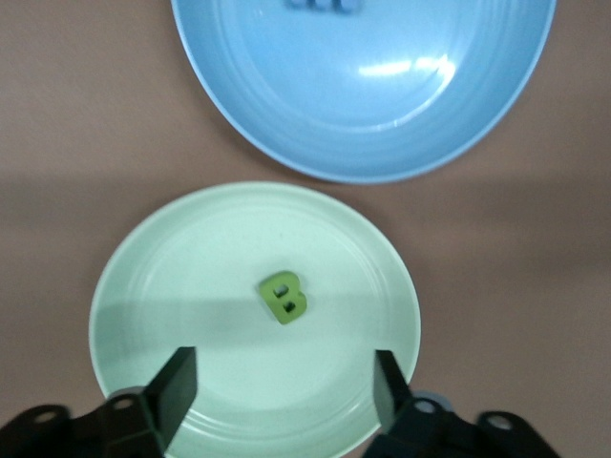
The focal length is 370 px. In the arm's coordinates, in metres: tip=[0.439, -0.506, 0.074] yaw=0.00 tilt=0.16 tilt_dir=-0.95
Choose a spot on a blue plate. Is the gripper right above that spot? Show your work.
Blue plate: pixel (374, 93)
Where the gripper would land: (281, 310)
Error right in the picture: about 0.057 m
Error up in the picture: about 0.128 m
Picture right, in the arm's axes = (cos(yaw), sin(yaw)) = (cos(0.00), sin(0.00)) = (1.000, 0.000)
Picture up, in the arm's axes = (-sin(yaw), cos(yaw)) = (0.000, 1.000)
Move = error right * picture right + error up * picture up = 0.057 * (1.000, 0.000) + 0.128 * (0.000, 1.000) = (0.057, 0.128) m
Target = tip + move = (0.439, -0.506) + (0.057, 0.128) = (0.496, -0.378) m
Distance to move = sqrt(0.057^2 + 0.128^2) = 0.140 m
Lined up (within 0.02 m)? 0.140 >= 0.02, so no
